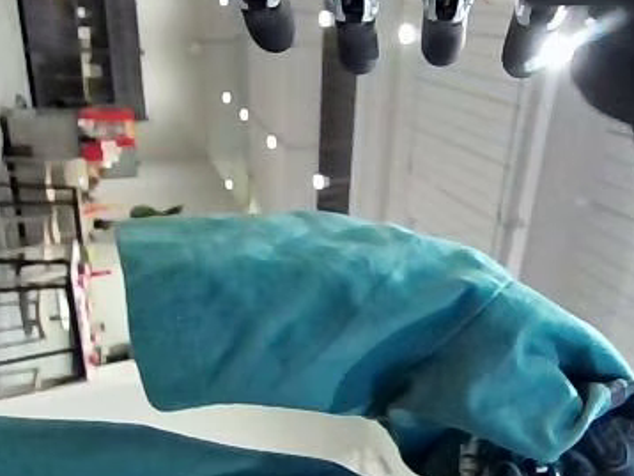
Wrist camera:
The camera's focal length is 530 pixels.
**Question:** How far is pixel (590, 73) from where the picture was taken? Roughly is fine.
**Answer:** about 61 mm

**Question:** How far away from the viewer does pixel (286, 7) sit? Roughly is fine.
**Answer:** about 175 mm

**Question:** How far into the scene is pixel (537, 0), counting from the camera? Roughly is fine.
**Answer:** about 69 mm

